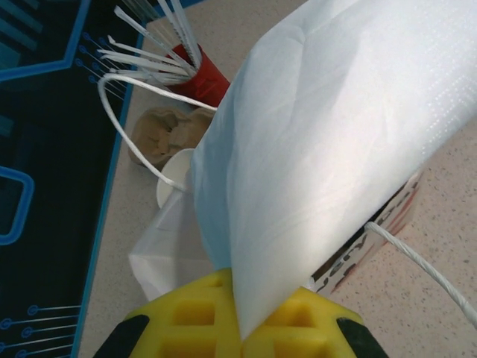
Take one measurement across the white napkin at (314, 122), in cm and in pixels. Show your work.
Physical size: about 5.9 cm
Edge pixels: (248, 55), (388, 198)
Size in the image = sqrt((388 - 248)^2 + (198 - 55)^2) = 200 px
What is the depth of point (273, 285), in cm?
6.6
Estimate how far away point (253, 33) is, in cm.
60.9
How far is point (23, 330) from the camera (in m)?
0.52
